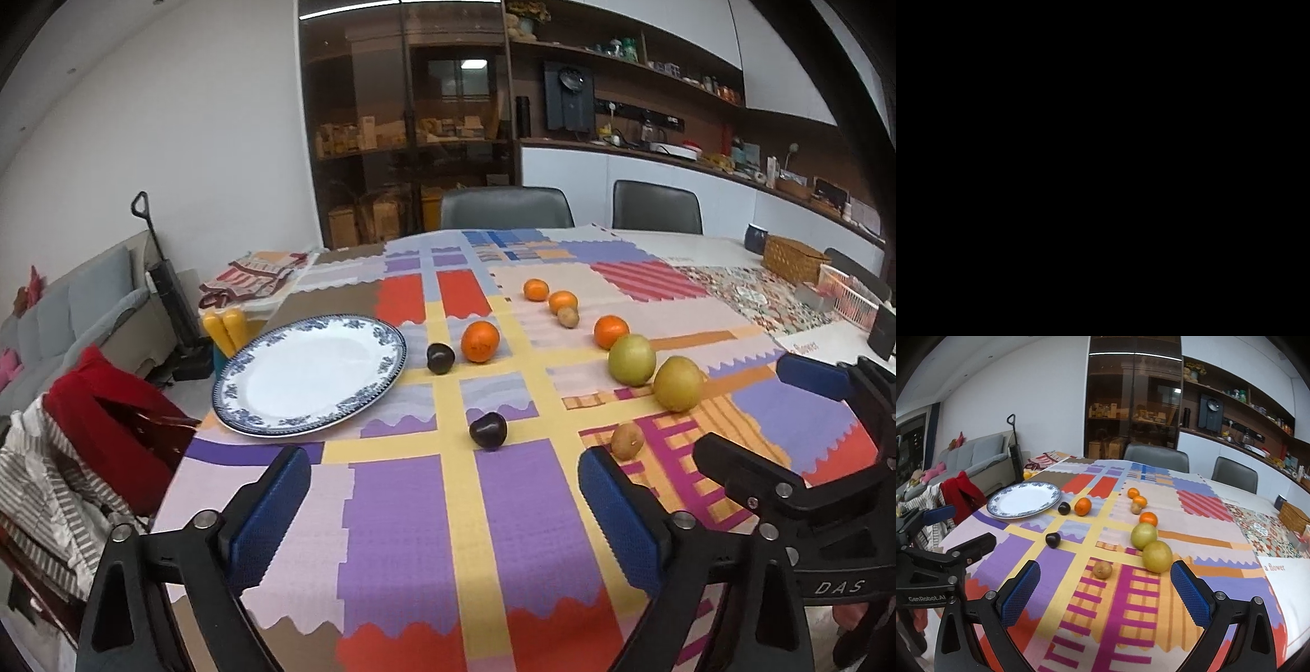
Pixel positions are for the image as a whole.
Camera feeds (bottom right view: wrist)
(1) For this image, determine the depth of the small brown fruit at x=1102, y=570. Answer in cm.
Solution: 21.5 centimeters
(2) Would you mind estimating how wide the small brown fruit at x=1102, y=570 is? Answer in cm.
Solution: 2.8 centimeters
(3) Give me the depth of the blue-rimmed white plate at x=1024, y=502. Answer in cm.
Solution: 39.2 centimeters
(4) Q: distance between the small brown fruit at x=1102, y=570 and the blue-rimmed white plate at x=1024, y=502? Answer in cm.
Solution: 29.9 centimeters
